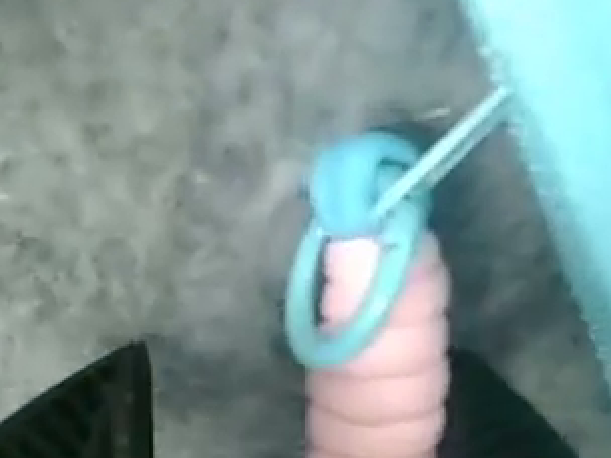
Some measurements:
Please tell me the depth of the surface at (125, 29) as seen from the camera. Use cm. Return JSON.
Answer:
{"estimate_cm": 9.7}
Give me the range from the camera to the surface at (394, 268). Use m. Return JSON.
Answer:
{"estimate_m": 0.099}
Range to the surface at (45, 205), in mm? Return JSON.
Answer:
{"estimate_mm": 109}
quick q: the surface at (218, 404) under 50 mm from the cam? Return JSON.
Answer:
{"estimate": false}
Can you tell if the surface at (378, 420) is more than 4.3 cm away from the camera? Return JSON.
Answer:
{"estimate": true}
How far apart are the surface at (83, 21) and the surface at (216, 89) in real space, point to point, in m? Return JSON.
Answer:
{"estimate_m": 0.016}
